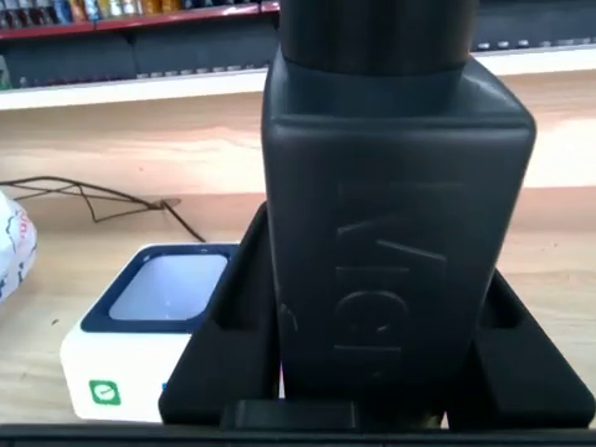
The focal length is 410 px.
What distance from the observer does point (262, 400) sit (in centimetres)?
6.8

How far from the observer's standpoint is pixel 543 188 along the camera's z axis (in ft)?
1.660

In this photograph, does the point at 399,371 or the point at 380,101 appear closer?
the point at 380,101

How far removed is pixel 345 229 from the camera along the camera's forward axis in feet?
0.196

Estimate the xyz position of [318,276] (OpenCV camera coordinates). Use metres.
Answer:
(0.003, 0.009, 0.065)

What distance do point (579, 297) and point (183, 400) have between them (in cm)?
35.2

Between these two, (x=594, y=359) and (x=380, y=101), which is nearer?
(x=380, y=101)

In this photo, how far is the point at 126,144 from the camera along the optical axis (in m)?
0.622

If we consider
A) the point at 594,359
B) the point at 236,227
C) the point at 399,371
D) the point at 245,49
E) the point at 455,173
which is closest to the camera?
the point at 455,173

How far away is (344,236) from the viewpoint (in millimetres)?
61

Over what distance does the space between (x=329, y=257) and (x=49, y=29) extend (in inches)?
86.29

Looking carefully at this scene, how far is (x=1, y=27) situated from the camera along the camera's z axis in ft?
6.029

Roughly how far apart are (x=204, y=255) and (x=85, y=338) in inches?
3.75

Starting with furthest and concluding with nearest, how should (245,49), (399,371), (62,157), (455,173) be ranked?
(245,49)
(62,157)
(399,371)
(455,173)

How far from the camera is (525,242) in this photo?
40.3 centimetres

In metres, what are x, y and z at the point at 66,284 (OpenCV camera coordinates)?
(-0.239, 0.064, 0.434)

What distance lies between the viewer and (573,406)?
0.063 meters

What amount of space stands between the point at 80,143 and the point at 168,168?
0.141m

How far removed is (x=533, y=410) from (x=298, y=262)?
4.5cm

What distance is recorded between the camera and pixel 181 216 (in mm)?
575

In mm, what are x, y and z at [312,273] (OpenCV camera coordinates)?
(2, 8, 65)

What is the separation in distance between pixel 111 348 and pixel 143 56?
2038 millimetres

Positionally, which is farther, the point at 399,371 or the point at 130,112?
the point at 130,112
